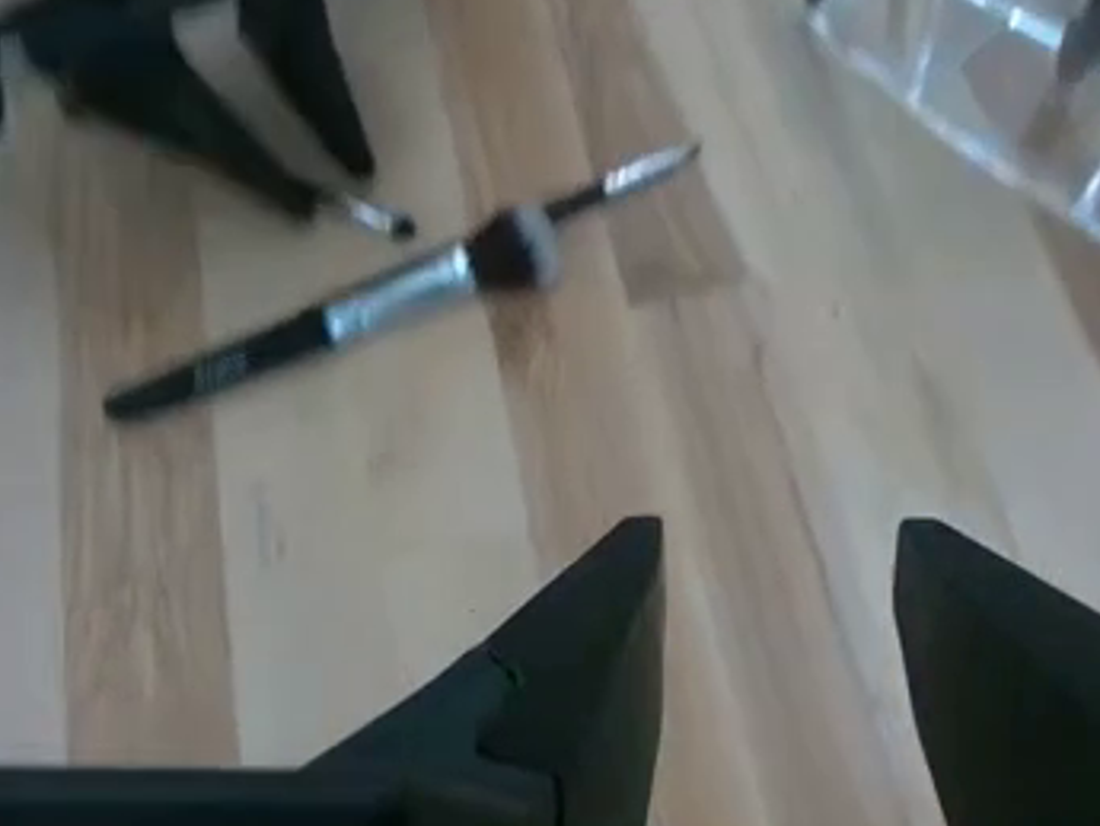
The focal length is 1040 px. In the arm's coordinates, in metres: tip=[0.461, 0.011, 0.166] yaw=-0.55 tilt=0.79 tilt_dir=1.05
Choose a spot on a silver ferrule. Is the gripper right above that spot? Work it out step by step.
Silver ferrule: pixel (428, 285)
Going straight down, the gripper lands at: (740, 724)
Offset right in the image ≈ -0.096 m
Offset up in the image ≈ 0.131 m
Image right, in the arm's axes = (cos(yaw), sin(yaw)) = (cos(-0.55), sin(-0.55)) = (0.853, -0.523)
Image up, in the arm's axes = (-sin(yaw), cos(yaw)) = (0.523, 0.853)
Move = offset right × image right + offset up × image up = -0.096 × (0.853, -0.523) + 0.131 × (0.523, 0.853) = (-0.013, 0.162) m
New position = tip + move = (0.461, 0.011) + (-0.013, 0.162) = (0.448, 0.173) m
Length of the move = √((-0.013)² + 0.162²) = 0.163 m
Lined up (within 0.02 m)? 0.163 ≥ 0.02, so no
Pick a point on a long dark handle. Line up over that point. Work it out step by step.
Long dark handle: pixel (285, 342)
Going straight down, the gripper lands at: (740, 724)
Offset right in the image ≈ -0.137 m
Offset up in the image ≈ 0.111 m
Image right, in the arm's axes = (cos(yaw), sin(yaw)) = (cos(-0.55), sin(-0.55)) = (0.853, -0.523)
Image up, in the arm's axes = (-sin(yaw), cos(yaw)) = (0.523, 0.853)
Move = offset right × image right + offset up × image up = -0.137 × (0.853, -0.523) + 0.111 × (0.523, 0.853) = (-0.059, 0.166) m
New position = tip + move = (0.461, 0.011) + (-0.059, 0.166) = (0.402, 0.177) m
Length of the move = √((-0.059)² + 0.166²) = 0.176 m
Already lined up (within 0.02 m)? 0.176 ≥ 0.02, so no
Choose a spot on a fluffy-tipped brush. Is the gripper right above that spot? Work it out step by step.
Fluffy-tipped brush: pixel (505, 259)
Going straight down, the gripper lands at: (740, 724)
Offset right in the image ≈ -0.072 m
Offset up in the image ≈ 0.140 m
Image right, in the arm's axes = (cos(yaw), sin(yaw)) = (cos(-0.55), sin(-0.55)) = (0.853, -0.523)
Image up, in the arm's axes = (-sin(yaw), cos(yaw)) = (0.523, 0.853)
Move = offset right × image right + offset up × image up = -0.072 × (0.853, -0.523) + 0.140 × (0.523, 0.853) = (0.012, 0.157) m
New position = tip + move = (0.461, 0.011) + (0.012, 0.157) = (0.473, 0.168) m
Length of the move = √(0.012² + 0.157²) = 0.157 m
Lined up (within 0.02 m)? 0.157 ≥ 0.02, so no
